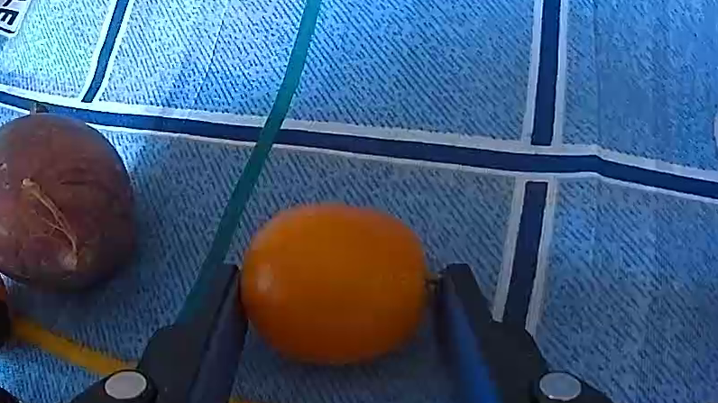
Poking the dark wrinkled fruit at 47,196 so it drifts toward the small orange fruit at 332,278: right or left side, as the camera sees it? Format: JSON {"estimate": "left"}
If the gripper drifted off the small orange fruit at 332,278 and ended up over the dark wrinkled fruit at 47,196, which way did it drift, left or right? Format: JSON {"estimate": "left"}
